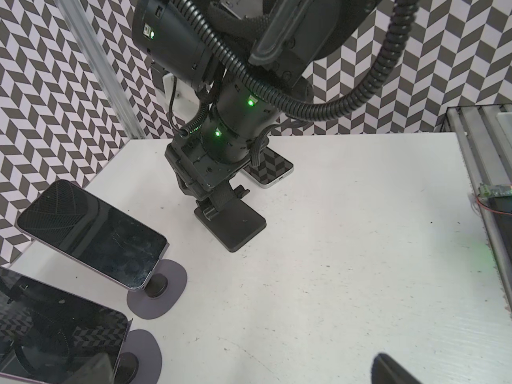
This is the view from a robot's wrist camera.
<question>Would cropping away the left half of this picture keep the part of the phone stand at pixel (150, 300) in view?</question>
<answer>no</answer>
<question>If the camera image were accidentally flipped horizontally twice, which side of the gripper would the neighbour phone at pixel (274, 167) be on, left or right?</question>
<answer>right</answer>
